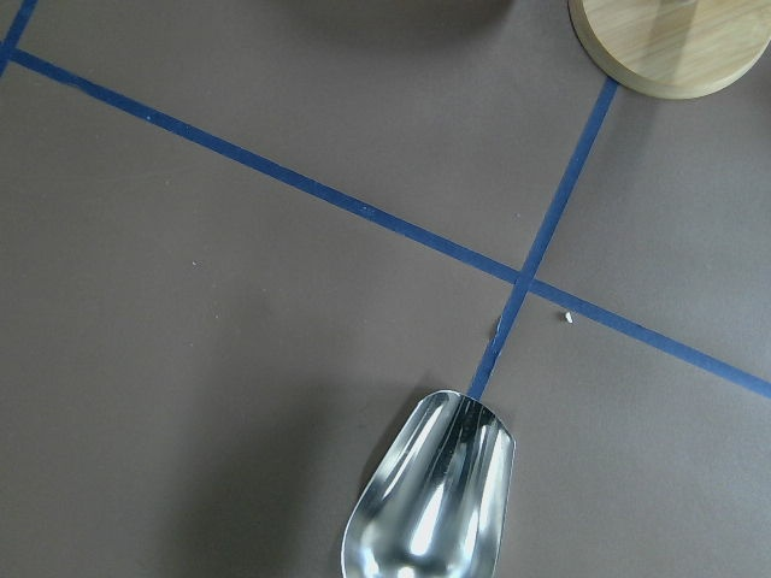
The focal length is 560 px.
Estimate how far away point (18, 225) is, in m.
0.39
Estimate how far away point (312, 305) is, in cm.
38.9
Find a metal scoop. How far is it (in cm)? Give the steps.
Pixel: (427, 518)
Edges: (371, 480), (506, 500)
Apparent size = √((506 − 371)² + (500 − 480)²) = 136 px
Physical size ≈ 9.3 cm
Depth = focal length × physical size / apparent size = 560 × 9.3 / 136 = 38.3 cm
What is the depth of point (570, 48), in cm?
40.1
